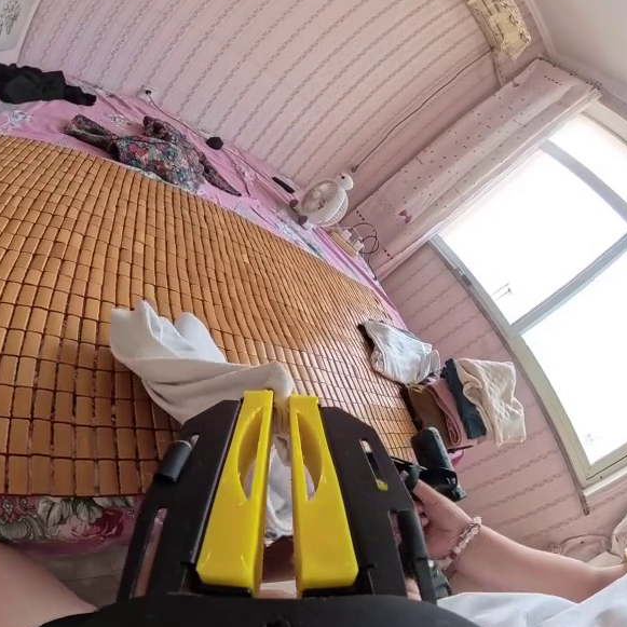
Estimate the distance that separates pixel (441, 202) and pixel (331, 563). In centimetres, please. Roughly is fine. Estimated: 213 centimetres.
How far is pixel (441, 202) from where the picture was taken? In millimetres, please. Estimated at 1854 millimetres.
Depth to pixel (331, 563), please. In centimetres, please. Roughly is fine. Depth: 5 centimetres.
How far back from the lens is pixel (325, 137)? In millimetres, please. 1848 millimetres or so.
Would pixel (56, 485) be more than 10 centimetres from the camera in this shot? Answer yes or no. yes
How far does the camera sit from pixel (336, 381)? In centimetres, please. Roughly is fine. Close to 64 centimetres.
